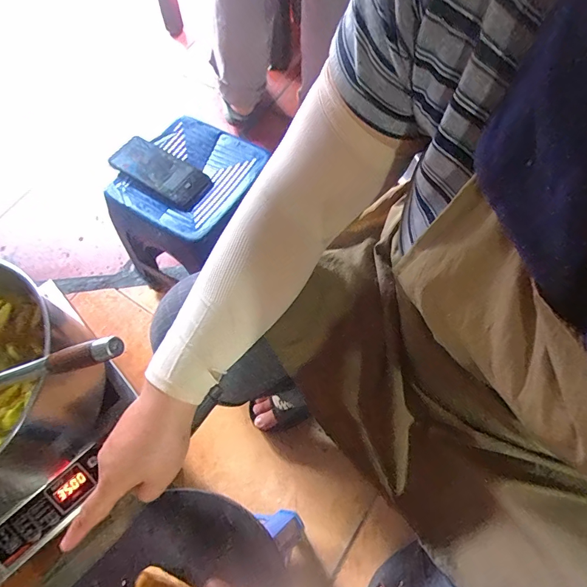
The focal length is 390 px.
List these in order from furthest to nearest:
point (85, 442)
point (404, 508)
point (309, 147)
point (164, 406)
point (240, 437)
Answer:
point (240, 437)
point (85, 442)
point (404, 508)
point (164, 406)
point (309, 147)

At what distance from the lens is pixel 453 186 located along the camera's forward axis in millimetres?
230

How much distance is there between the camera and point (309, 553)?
674 millimetres

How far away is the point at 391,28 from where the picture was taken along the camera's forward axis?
0.21 m

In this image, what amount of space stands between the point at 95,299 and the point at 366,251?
738 millimetres

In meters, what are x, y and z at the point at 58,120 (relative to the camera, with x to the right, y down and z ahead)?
(-0.533, -0.393, 0.892)

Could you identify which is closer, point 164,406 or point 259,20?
point 164,406

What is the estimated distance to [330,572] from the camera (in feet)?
2.17

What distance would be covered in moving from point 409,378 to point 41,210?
1.11 m

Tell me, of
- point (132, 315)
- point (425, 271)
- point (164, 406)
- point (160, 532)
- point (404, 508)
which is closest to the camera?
point (425, 271)

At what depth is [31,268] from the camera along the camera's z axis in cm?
97.9

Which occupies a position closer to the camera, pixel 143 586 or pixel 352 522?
pixel 143 586

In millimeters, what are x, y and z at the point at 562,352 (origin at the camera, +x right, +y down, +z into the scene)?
(133, 29, 194)

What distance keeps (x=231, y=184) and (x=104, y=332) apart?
0.49m

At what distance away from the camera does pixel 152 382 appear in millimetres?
349

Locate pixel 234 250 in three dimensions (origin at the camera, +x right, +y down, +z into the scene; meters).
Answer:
(-0.053, -0.039, 0.350)

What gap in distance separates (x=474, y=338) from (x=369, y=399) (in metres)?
0.20

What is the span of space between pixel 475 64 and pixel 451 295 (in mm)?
127

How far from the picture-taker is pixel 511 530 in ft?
1.09

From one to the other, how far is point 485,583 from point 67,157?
124.0cm

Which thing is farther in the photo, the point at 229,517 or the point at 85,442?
the point at 85,442

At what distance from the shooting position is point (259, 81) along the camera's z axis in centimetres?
107.8

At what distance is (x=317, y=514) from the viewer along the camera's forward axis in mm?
706
